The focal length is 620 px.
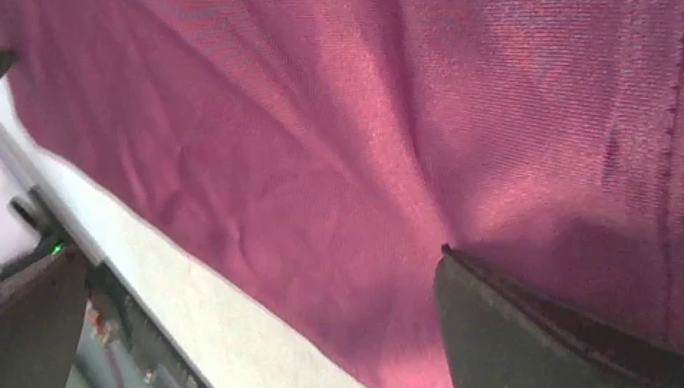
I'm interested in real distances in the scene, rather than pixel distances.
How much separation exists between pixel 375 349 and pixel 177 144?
11.9 centimetres

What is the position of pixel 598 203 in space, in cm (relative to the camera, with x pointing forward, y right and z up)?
(11.4, 4.4, -0.2)

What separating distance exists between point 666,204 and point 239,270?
187 millimetres

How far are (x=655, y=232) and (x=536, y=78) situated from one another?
0.032 metres

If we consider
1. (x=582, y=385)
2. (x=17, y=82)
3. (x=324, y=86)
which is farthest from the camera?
(x=17, y=82)

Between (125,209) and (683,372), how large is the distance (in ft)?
1.070

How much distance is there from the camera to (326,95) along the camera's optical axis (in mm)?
159

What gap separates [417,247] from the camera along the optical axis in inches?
6.34

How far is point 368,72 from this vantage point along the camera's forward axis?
0.144 m

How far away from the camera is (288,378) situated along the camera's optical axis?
0.282 m

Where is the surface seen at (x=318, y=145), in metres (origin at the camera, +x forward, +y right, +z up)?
(0.173, -0.007, 0.013)

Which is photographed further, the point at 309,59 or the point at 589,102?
the point at 309,59

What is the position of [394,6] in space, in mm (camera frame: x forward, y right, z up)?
(130, 10, 39)

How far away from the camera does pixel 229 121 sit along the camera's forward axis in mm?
209

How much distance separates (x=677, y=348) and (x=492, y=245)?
0.039 metres

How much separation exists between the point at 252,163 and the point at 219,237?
65 mm

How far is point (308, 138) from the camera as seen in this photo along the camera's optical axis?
175 millimetres

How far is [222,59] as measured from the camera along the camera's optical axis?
0.194 meters

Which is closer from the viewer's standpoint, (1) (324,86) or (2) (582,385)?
(2) (582,385)

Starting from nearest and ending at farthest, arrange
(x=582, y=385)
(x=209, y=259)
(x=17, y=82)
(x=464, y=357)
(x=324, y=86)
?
(x=582, y=385) → (x=464, y=357) → (x=324, y=86) → (x=209, y=259) → (x=17, y=82)

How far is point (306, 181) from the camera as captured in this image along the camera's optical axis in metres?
0.187

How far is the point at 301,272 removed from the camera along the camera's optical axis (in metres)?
0.217

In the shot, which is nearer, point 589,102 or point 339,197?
point 589,102
